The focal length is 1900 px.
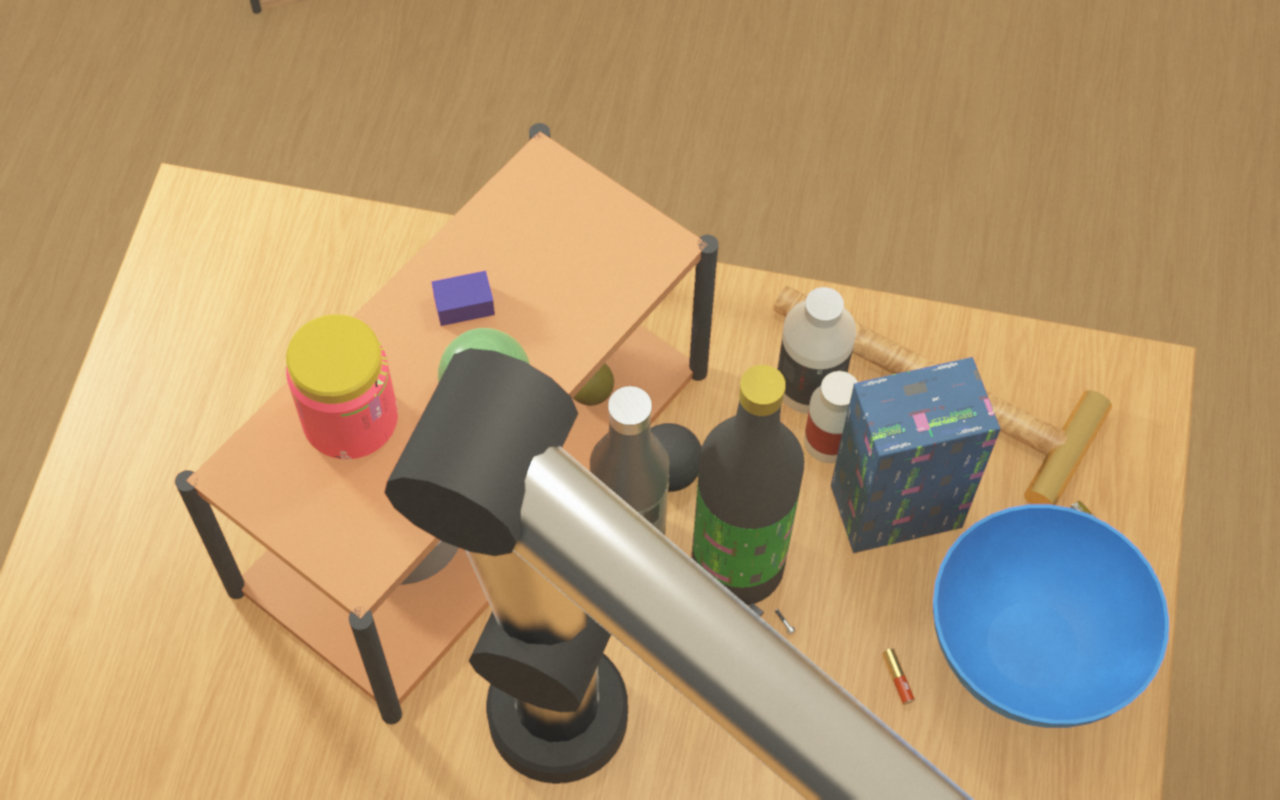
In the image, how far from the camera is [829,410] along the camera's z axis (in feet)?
4.968

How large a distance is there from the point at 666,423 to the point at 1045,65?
1.476 m

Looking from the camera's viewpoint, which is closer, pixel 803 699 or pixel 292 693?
pixel 803 699

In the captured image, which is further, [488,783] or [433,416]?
[488,783]

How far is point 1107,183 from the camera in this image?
2704 mm

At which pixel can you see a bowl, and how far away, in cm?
[1050, 616], 151.2 cm

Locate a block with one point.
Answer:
(463, 298)

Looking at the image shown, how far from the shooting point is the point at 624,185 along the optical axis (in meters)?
2.695

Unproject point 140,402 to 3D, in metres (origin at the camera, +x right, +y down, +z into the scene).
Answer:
(-0.420, 0.002, 1.599)

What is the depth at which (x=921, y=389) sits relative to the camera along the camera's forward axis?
141.0cm

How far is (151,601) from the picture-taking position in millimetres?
1515

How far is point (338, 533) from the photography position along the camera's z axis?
1.324m

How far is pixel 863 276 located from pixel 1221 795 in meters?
0.828

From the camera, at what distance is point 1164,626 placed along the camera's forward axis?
1.433 metres

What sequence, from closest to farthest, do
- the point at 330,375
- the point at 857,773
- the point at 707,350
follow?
the point at 857,773 < the point at 330,375 < the point at 707,350

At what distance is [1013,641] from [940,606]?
0.078 m

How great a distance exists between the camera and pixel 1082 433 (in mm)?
1565

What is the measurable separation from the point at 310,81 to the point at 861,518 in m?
1.552

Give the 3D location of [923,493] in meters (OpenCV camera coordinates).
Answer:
(0.219, 0.072, 1.466)
